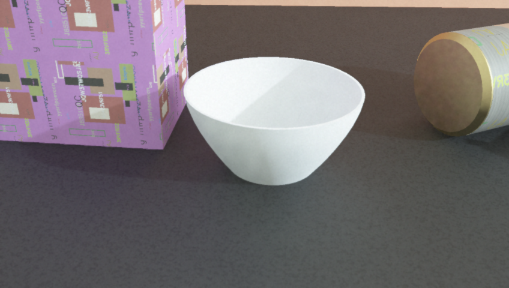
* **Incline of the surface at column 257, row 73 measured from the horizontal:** 72°
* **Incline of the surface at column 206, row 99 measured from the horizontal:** 67°
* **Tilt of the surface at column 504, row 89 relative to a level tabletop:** 77°
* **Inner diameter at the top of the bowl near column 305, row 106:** 10.7 cm
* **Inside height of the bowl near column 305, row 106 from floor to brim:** 4.4 cm
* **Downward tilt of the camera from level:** 29°
